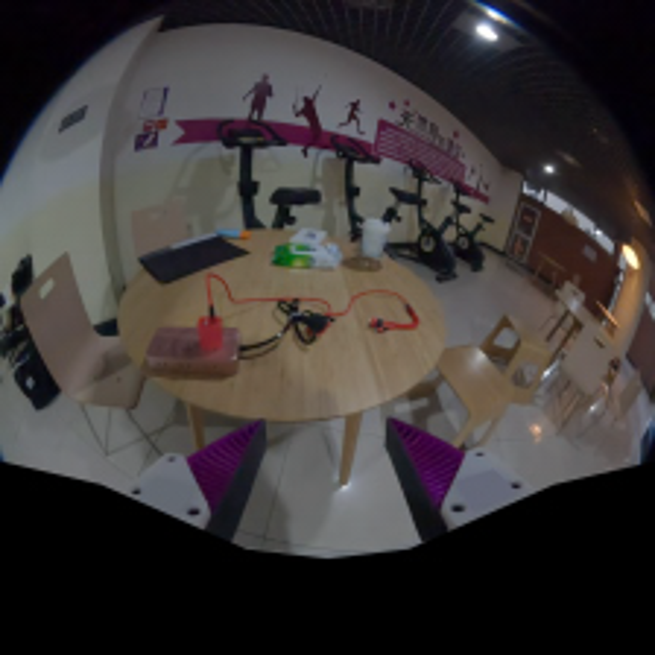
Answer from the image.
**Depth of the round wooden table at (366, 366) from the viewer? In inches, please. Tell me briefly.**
Maybe 17.4 inches.

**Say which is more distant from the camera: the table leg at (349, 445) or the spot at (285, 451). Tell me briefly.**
The spot at (285, 451).

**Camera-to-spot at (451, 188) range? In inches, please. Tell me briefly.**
Estimated at 143.9 inches.

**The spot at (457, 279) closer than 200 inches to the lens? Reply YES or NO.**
YES

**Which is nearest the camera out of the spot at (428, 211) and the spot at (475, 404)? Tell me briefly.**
The spot at (475, 404) sits closer.

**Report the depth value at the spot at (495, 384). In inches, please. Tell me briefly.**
I'd say 36.8 inches.

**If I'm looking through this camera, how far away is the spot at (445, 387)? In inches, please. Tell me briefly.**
Estimated at 59.9 inches.

